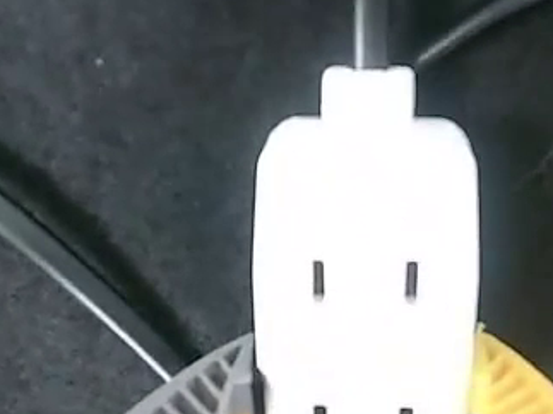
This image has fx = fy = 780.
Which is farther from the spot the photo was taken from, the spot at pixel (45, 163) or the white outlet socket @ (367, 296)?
spot at pixel (45, 163)

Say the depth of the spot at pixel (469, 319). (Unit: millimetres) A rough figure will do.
98

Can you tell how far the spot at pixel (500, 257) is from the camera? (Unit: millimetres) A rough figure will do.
117

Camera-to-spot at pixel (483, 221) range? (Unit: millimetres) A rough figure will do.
116

